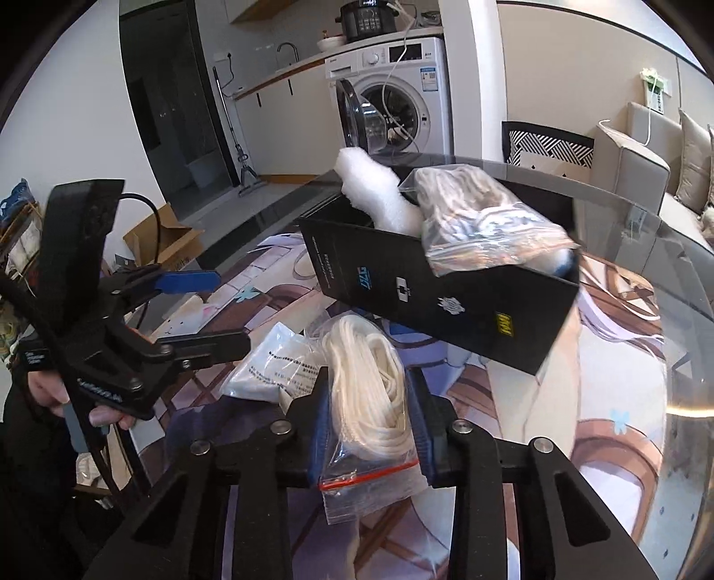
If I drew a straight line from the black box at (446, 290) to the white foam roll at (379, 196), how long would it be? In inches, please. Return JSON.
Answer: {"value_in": 3}
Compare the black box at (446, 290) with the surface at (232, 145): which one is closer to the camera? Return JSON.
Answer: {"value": "black box at (446, 290)"}
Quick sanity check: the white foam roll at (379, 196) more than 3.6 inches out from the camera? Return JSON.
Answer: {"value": true}
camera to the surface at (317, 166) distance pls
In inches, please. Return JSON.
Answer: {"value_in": 65}
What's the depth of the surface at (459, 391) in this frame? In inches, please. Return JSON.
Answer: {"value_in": 6}
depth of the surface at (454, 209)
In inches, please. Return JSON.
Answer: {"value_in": 5}
